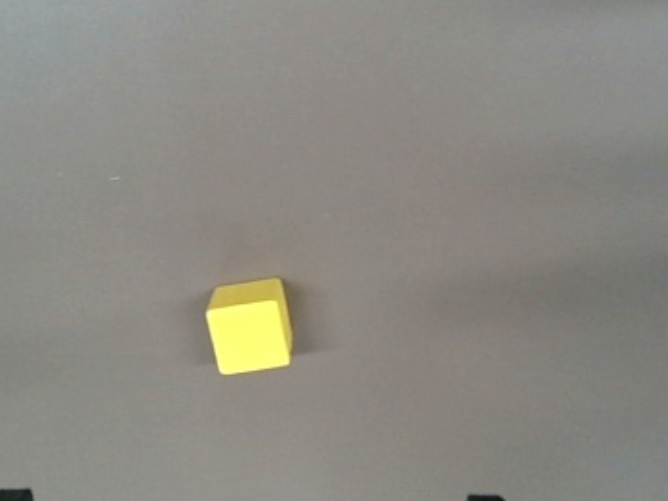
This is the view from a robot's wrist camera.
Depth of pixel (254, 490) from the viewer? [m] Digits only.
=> 0.594
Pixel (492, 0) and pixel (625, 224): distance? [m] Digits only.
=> 0.184
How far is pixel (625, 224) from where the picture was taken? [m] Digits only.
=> 0.528
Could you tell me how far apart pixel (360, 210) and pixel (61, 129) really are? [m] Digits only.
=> 0.218
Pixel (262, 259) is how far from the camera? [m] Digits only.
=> 0.535
